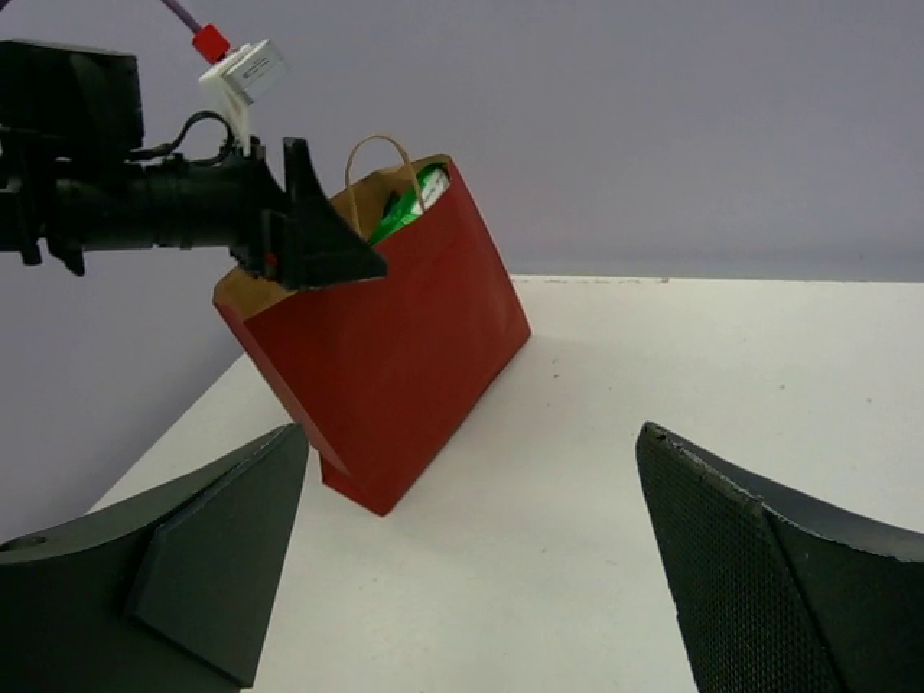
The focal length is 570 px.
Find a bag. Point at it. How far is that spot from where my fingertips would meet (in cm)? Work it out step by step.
Where the fingertips would meet: pixel (468, 424), depth ≈ 14.9 cm
Bag: pixel (391, 348), depth ≈ 56.3 cm
Forward = object depth - fingertip depth = 56.3 - 14.9 = 41.4 cm
Right of the fingertips ≈ -7.9 cm
Down from the fingertips ≈ -2.5 cm
Straight-line distance = √(forward² + right² + down²) = √(41.4² + (-7.9)² + (-2.5)²) = 42.2 cm
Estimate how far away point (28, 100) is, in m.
0.322
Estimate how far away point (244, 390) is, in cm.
87.5
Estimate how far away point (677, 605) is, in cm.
12.0
